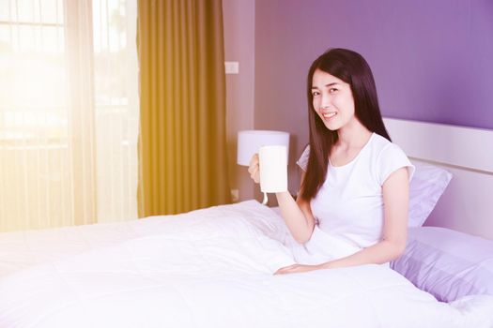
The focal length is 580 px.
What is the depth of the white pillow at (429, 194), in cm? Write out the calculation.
Endpoints: (426, 163), (419, 227)
True size ≈ 25.6 cm
Size in pixels = √((426 - 419)² + (227 - 163)²) = 64 px
Depth = focal length × true size / size in pixels = 580 × 25.6 / 64 = 232.0 cm
